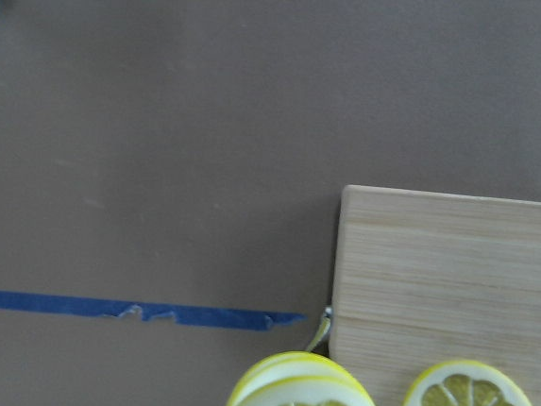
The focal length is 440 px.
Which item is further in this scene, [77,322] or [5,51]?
[5,51]

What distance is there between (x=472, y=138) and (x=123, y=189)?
0.644 ft

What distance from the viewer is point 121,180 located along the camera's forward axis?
252 millimetres

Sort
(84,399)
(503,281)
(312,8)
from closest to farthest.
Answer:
(503,281)
(84,399)
(312,8)

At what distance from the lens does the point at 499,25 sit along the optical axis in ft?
0.801

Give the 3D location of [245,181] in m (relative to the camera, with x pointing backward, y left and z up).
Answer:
(-0.245, 0.014, 0.012)

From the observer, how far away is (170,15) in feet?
0.872

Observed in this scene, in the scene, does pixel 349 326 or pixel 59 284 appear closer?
pixel 349 326

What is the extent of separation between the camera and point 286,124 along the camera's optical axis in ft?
0.812

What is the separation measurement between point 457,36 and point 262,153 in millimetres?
128

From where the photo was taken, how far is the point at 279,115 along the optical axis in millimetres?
249

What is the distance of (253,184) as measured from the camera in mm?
244

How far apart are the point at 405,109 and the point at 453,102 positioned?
1.02 inches

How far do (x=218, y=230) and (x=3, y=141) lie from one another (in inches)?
5.77

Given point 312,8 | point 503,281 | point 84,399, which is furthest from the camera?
point 312,8

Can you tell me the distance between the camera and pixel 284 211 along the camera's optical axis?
0.787 feet

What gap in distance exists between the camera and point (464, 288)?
205 mm

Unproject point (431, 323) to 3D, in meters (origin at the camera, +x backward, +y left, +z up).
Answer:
(-0.204, -0.074, -0.056)

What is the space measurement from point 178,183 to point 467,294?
160 mm

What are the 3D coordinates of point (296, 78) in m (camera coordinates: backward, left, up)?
(-0.251, -0.015, 0.072)

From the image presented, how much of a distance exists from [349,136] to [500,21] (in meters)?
0.107

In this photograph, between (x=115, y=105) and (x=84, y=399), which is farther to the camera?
(x=115, y=105)

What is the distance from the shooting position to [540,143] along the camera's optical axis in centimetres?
23.2
